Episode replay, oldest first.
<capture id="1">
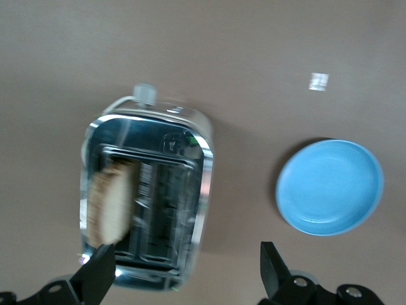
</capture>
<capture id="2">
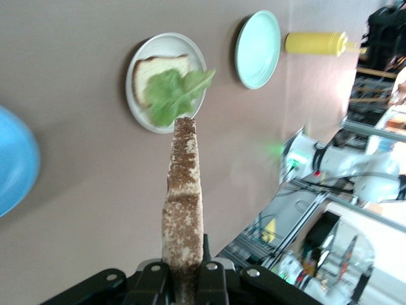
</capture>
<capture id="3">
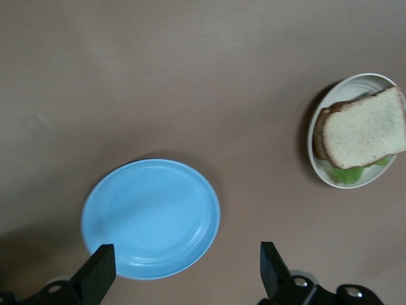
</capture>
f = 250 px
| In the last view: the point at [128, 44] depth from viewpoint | 31.9 centimeters |
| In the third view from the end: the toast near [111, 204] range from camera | 27.8 centimeters |
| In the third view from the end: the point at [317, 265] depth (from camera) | 54.2 centimeters |
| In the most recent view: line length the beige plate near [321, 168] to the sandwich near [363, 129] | 9.0 centimeters |
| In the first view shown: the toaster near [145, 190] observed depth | 30.2 centimeters |
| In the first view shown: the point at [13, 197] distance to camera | 50.5 centimeters |
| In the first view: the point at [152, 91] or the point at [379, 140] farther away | the point at [379, 140] |
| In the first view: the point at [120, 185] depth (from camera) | 28.7 centimeters |
